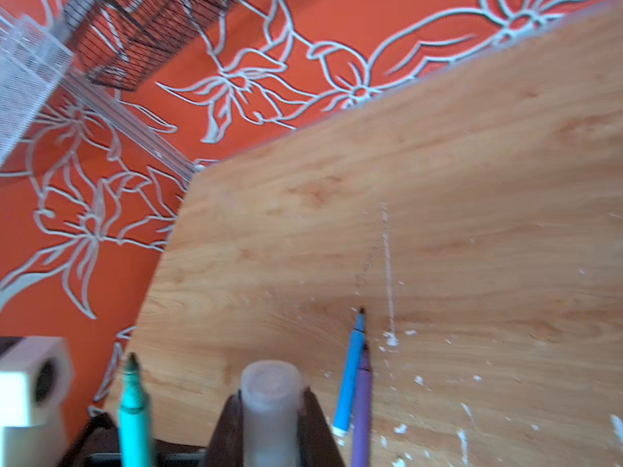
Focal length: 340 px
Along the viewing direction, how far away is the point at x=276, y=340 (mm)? 468
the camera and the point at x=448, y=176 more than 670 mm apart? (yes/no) No
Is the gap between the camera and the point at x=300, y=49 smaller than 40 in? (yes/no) Yes
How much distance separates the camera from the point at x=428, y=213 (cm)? 42.4
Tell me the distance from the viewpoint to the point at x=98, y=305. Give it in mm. 680
